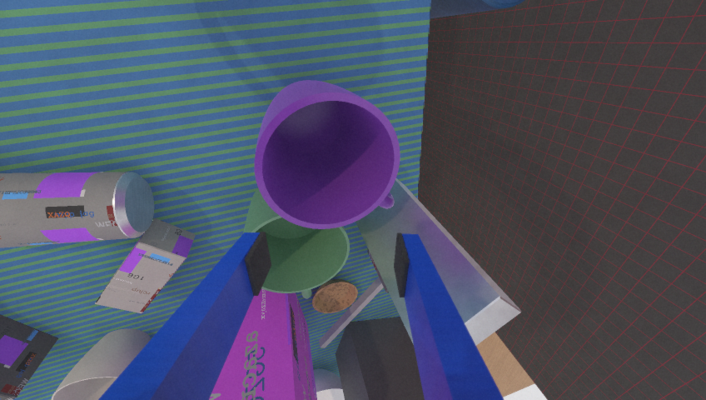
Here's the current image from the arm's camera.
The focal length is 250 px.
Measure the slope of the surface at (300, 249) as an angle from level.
86 degrees
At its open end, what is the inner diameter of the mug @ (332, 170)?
75 mm
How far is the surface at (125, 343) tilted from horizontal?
75 degrees
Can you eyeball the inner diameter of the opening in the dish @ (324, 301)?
60 mm
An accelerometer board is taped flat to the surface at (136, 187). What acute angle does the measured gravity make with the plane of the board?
0 degrees
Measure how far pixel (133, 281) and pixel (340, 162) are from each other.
218 mm
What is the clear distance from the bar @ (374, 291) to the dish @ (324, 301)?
18 mm
